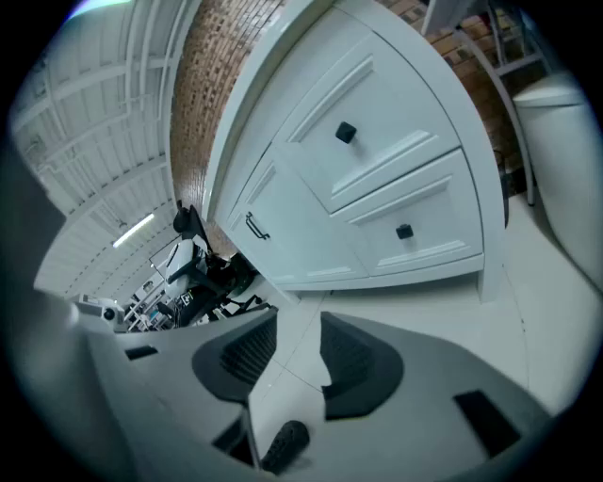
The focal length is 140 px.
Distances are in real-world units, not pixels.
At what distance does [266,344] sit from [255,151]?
0.380 meters

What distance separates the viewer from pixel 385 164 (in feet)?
0.671

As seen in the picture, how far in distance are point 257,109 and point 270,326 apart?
0.382 meters

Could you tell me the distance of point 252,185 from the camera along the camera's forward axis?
15.23 inches

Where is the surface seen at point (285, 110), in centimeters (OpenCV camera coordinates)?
(-3.3, -25.0, 22.3)

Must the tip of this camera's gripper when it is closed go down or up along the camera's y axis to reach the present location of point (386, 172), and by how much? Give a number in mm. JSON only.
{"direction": "up", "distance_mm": 165}

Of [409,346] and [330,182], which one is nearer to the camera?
[409,346]

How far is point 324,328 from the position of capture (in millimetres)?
94

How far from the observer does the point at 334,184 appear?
0.913 feet

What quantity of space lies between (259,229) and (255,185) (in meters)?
0.166

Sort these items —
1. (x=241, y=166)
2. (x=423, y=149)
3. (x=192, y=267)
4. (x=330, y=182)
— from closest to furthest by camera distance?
(x=423, y=149) < (x=330, y=182) < (x=241, y=166) < (x=192, y=267)

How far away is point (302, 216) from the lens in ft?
1.208

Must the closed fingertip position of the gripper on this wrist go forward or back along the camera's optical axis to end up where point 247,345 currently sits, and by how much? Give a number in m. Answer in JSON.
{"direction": "back", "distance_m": 0.043}

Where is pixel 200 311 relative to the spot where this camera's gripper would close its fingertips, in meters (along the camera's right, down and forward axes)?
(-0.503, 0.311, 0.466)

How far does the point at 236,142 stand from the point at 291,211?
9.40 inches

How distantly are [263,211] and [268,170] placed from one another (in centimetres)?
13.4

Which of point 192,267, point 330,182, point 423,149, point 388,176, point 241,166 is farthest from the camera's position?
point 192,267

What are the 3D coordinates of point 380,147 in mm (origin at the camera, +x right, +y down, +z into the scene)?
(129, -152, 197)

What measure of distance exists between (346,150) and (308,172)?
9.2cm

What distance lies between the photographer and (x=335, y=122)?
0.670 ft

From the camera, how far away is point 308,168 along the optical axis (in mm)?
282

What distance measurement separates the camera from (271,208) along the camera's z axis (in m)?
0.404

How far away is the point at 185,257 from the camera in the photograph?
614 millimetres

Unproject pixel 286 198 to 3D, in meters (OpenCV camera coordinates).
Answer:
(-0.041, -0.103, 0.356)

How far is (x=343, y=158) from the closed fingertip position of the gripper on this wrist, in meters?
0.254

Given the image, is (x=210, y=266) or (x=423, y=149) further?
(x=210, y=266)

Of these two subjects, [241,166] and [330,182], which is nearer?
[330,182]
